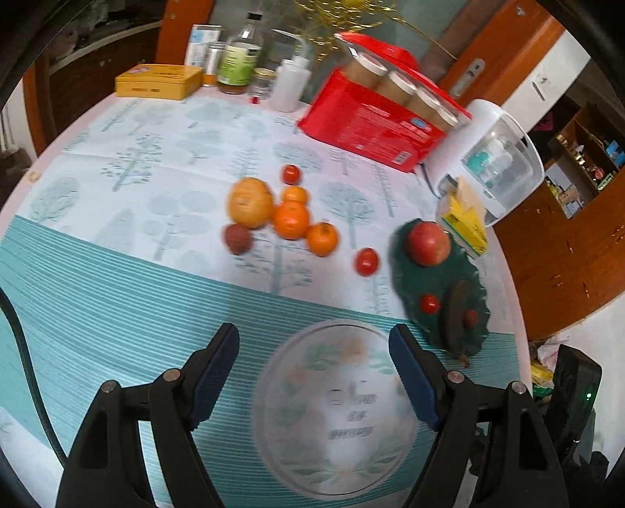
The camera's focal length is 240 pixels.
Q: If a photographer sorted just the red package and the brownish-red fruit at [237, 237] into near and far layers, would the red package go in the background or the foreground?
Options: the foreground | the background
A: the background
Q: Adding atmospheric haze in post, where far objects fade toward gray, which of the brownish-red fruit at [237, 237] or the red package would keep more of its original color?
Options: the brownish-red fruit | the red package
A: the brownish-red fruit
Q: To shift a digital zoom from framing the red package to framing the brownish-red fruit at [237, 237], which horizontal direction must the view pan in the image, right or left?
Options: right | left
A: left
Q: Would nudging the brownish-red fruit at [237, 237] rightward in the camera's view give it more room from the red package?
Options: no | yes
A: no
